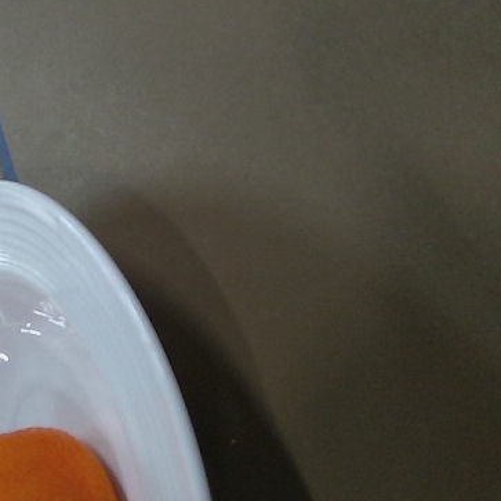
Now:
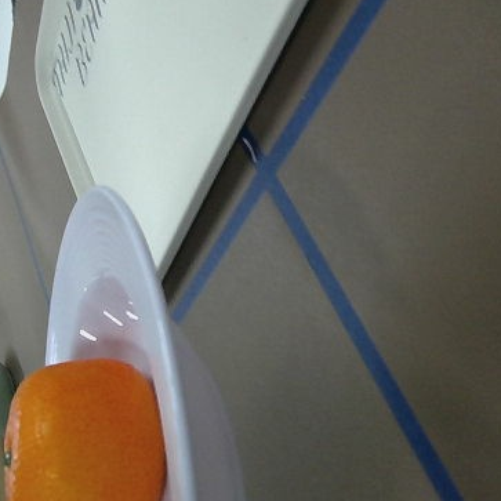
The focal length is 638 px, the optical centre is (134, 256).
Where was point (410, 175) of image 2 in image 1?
[67, 23]
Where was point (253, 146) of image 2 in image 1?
out of view
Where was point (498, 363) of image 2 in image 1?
[109, 218]
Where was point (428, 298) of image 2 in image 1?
[68, 154]
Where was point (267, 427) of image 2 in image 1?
out of view
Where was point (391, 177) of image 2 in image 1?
[53, 24]
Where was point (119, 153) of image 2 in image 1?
out of view
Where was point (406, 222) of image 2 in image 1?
[60, 74]
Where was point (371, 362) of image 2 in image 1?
hidden
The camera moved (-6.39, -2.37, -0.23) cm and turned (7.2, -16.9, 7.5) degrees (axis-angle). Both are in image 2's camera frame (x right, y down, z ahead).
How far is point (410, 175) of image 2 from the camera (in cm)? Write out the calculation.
Same point in image 1: (67, 23)
Lens distortion: small
Corrected for the turn = (67, 23) rotated by (-7.2, 16.9, -7.5) degrees = (231, 108)
Disparity in x = 231 − 410 = -179 px
Pixels from centre = 231 − 134 = 97 px
Depth = (focal length × move right − pixels from centre × move ahead) ÷ disparity = (638 × (-6.39) − 97 × (-0.23)) ÷ (-179) = (-4076.82 − (-22.31)) ÷ (-179) = -4054.51 ÷ (-179) = 22.7 cm
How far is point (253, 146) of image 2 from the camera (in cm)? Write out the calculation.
Same point in image 1: out of view, so can't triangulate
Estimated depth ≈ 31.0 cm
